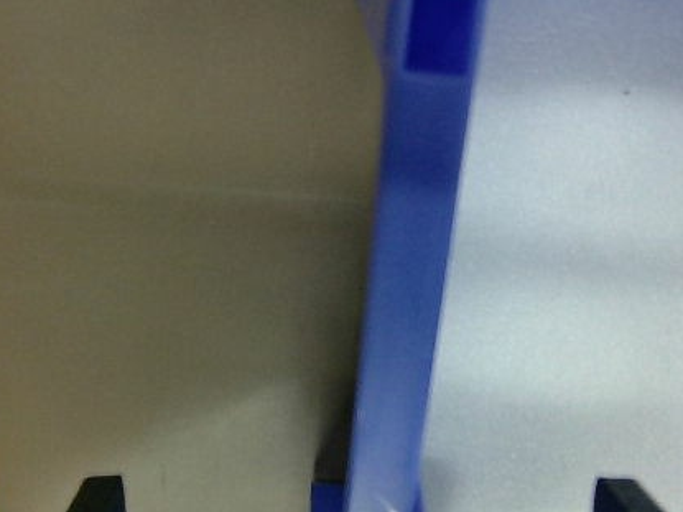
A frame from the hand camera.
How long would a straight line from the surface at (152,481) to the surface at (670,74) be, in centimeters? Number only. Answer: 23.1
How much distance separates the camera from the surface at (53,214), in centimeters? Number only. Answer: 25.3
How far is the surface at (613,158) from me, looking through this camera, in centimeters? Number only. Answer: 24.6
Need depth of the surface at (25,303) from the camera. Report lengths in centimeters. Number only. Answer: 26.5
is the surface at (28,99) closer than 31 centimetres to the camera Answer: yes
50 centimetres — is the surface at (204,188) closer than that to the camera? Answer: yes
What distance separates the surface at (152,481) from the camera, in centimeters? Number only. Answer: 29.3
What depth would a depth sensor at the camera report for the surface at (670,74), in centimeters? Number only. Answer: 23.8
